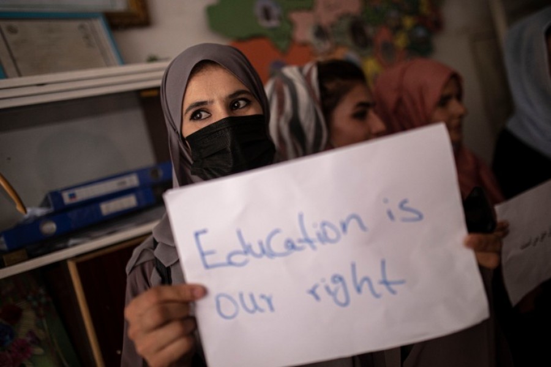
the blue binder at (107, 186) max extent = 26.0 centimetres
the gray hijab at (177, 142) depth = 76.7 centimetres
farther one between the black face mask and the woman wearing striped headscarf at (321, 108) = The woman wearing striped headscarf
